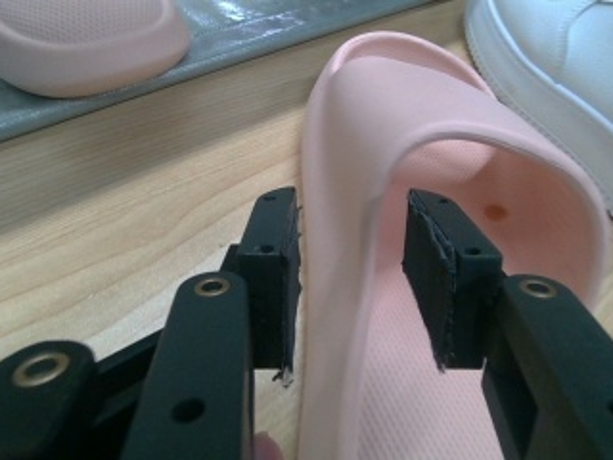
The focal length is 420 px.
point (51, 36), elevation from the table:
36 millimetres
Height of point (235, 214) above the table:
0 millimetres
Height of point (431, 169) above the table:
18 millimetres
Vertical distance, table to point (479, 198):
20 millimetres
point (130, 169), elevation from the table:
0 millimetres
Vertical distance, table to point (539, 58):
33 millimetres
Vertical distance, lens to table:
154 millimetres
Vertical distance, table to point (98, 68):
29 millimetres
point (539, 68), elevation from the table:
30 millimetres
